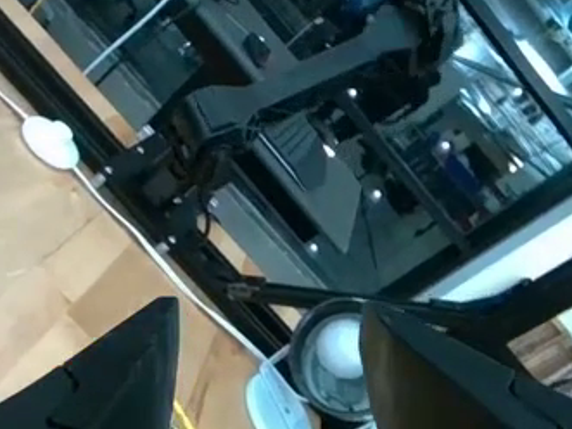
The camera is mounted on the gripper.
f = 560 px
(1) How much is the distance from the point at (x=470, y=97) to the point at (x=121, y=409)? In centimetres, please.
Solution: 371.5
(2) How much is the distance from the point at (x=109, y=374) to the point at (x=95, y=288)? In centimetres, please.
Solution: 47.6
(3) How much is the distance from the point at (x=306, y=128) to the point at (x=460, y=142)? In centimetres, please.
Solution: 242.2
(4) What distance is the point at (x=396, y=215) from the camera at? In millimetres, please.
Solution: 3689
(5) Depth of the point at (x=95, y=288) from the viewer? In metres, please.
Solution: 0.515
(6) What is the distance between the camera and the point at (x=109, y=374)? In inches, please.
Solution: 2.7
